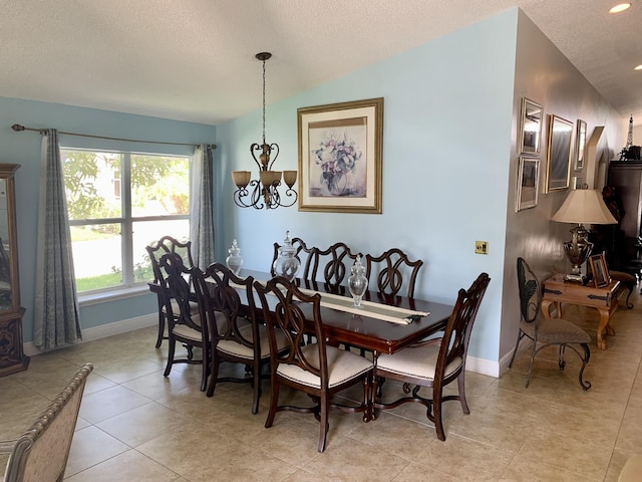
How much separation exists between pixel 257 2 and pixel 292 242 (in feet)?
7.28

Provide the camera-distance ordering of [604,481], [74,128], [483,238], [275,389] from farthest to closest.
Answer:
[74,128] → [483,238] → [275,389] → [604,481]

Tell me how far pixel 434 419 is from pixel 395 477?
1.64ft

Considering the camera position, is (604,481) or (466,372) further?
(466,372)

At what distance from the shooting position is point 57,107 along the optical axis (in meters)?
4.17

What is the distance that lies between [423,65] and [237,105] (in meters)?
2.07

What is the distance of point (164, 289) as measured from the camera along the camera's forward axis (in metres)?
3.74

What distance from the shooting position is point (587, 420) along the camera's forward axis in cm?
299

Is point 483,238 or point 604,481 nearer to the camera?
point 604,481

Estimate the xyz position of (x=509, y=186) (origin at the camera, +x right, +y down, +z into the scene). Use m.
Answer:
(1.45, -0.42, 3.50)

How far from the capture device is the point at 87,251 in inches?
182

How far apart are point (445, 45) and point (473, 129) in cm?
73

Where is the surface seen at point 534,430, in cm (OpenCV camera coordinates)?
(134, 119, 287)

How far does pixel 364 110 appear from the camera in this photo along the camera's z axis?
4215 millimetres

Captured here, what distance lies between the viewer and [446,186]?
381cm

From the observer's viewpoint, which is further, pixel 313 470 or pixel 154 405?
pixel 154 405

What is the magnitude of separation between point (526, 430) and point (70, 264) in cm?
397

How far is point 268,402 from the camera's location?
3248 millimetres

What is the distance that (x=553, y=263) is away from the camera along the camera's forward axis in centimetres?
491

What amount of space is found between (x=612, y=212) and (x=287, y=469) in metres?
6.38

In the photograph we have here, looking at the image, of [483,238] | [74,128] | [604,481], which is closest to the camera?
[604,481]

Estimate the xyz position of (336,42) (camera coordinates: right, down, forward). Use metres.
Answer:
(0.12, -1.57, 3.60)

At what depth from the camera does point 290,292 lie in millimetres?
2518
